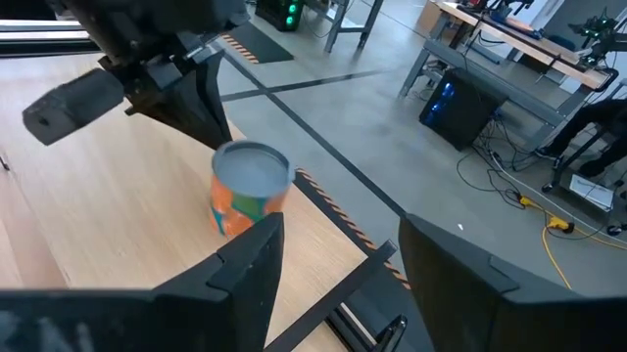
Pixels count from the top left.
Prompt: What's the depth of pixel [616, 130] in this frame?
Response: Somewhere near 2.42 m.

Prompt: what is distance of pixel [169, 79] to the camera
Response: The camera is 0.22 m from pixel [169, 79].

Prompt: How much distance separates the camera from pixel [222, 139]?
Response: 0.27 m, roughly.

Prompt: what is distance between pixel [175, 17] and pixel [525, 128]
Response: roughly 3.42 m

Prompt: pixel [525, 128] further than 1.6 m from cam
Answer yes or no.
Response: Yes.

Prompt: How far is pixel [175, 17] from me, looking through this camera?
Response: 0.20 m from the camera.

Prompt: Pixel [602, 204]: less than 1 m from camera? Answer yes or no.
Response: No.

